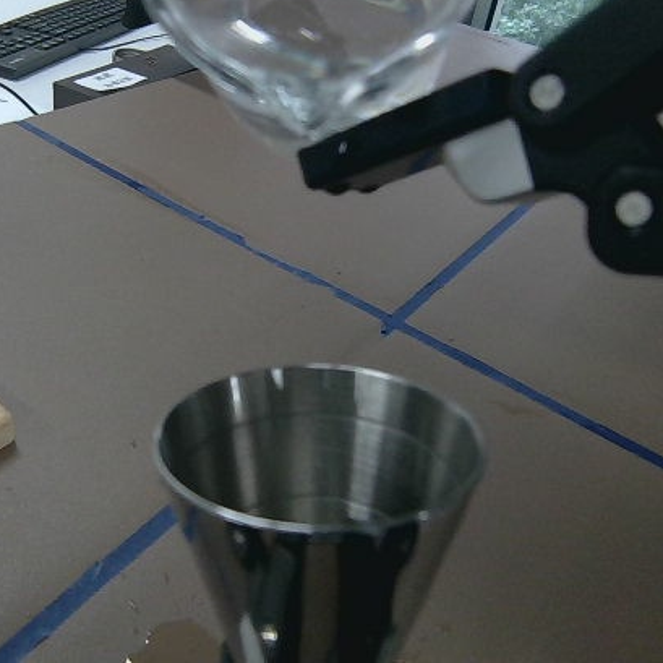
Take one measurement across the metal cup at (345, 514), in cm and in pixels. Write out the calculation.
Actual size ≈ 4.1 cm
Endpoints: (177, 514), (461, 514)
Apparent size = 461 - 177 = 284 px
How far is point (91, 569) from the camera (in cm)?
32.4
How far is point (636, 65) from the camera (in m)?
0.095
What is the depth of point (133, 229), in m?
0.563
